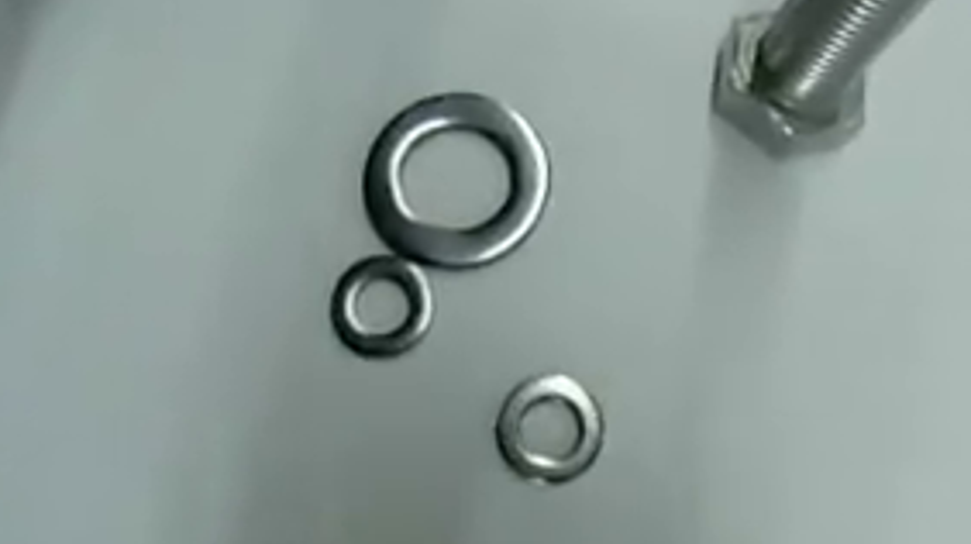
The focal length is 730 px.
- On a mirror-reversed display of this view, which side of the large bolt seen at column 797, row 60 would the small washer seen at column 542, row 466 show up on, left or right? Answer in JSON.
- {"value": "right"}
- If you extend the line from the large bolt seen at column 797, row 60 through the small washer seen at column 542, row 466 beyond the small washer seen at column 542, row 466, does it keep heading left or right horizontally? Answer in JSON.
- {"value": "left"}
